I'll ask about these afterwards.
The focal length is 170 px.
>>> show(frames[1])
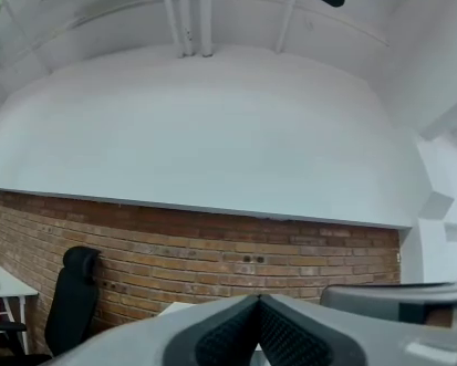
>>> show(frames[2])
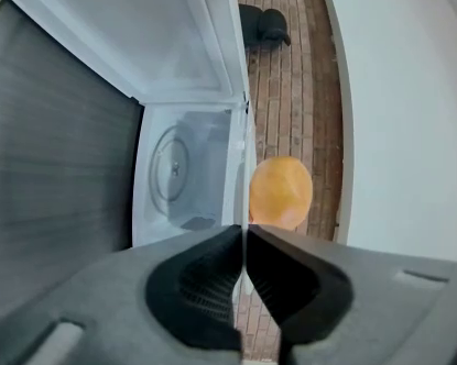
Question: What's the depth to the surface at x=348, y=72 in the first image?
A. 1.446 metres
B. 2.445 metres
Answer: A.

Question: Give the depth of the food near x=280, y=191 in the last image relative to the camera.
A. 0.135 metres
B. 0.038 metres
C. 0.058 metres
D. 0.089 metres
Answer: A.

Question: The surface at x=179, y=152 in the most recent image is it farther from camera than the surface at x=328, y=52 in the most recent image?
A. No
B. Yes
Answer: A.

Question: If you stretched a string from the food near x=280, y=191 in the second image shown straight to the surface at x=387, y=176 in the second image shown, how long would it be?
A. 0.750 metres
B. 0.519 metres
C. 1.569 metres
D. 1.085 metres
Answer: A.

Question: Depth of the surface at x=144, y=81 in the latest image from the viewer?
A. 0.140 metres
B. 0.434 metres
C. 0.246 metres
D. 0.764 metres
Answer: C.

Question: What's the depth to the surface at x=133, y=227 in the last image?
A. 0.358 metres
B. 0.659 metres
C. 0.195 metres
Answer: A.

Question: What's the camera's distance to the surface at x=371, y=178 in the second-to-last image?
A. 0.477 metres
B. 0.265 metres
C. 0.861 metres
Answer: C.

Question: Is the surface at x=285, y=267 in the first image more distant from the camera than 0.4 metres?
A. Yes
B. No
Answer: A.

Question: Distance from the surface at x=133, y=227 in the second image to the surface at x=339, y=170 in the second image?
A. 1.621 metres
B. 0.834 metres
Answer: B.

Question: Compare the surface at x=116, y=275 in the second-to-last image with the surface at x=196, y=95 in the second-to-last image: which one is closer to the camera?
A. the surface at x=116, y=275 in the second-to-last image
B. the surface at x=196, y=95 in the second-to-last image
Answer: A.

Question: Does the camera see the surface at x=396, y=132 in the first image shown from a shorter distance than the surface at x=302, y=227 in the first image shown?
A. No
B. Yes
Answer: A.

